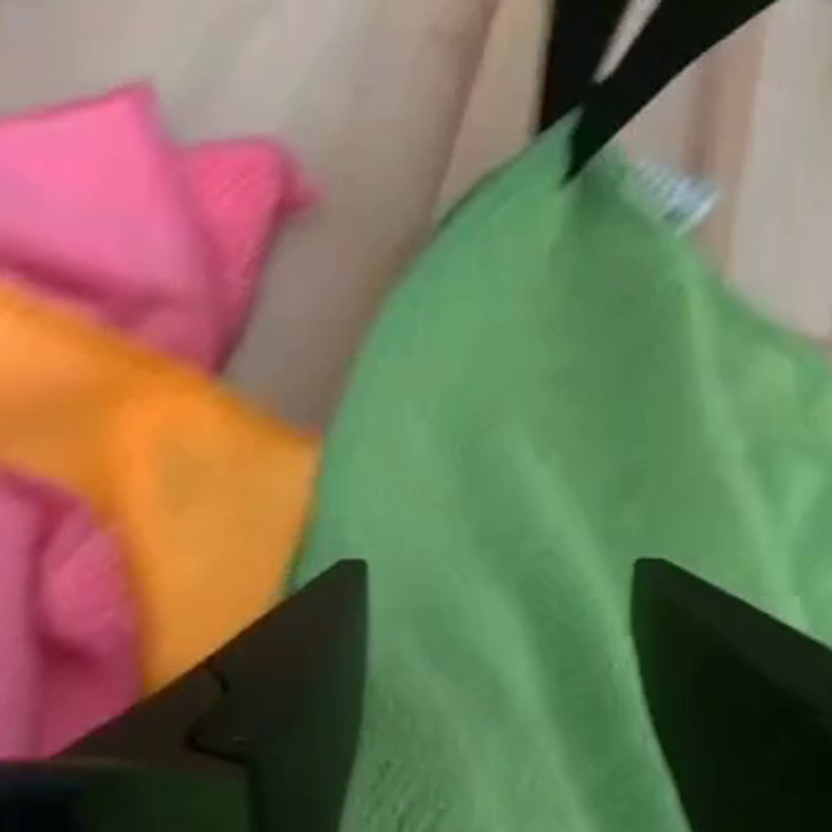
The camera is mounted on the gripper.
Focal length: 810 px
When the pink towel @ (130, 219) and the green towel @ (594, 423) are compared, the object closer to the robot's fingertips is the green towel.
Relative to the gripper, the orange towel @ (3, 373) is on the left.
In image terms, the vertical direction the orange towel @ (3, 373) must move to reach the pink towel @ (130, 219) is up.
